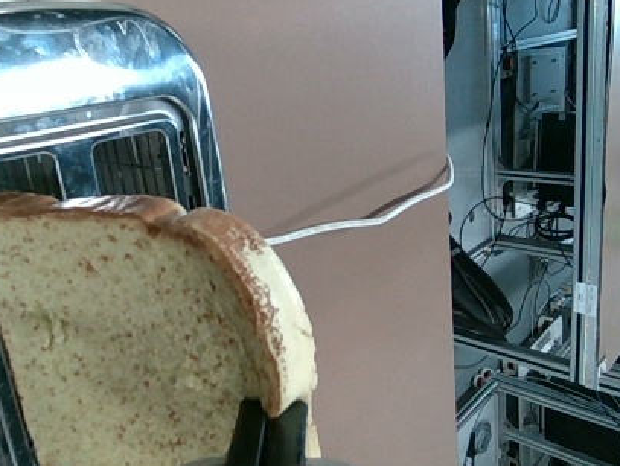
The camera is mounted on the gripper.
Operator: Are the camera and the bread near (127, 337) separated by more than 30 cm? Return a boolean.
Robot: false
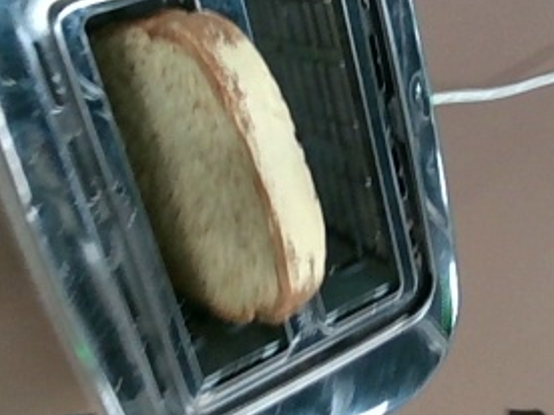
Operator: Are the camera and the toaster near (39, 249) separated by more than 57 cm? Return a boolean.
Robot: false
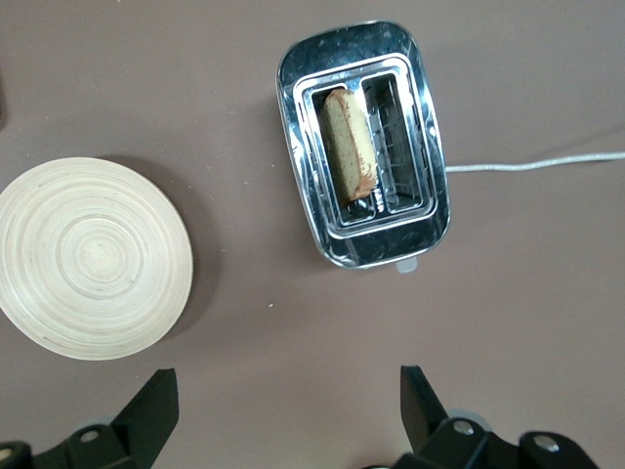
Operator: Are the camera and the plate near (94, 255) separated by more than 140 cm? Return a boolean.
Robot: false
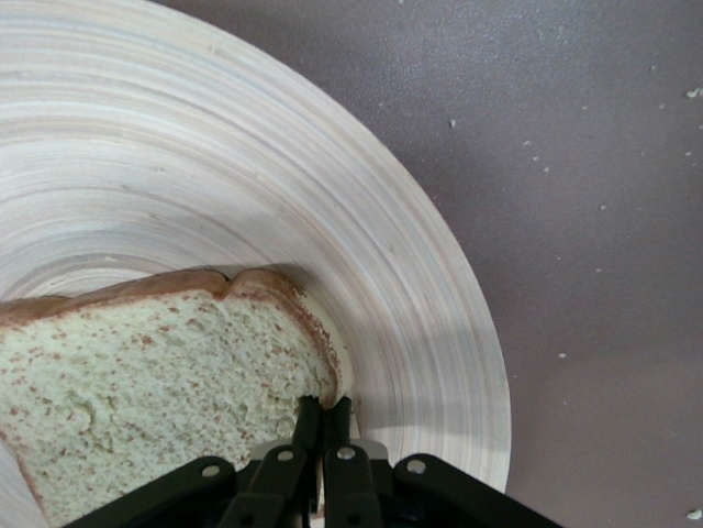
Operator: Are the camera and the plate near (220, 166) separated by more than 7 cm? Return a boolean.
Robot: true
